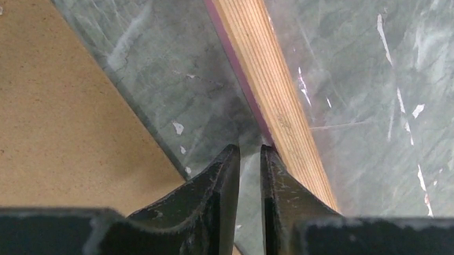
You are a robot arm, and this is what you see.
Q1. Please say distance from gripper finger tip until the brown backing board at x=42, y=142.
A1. Roughly 3.1in

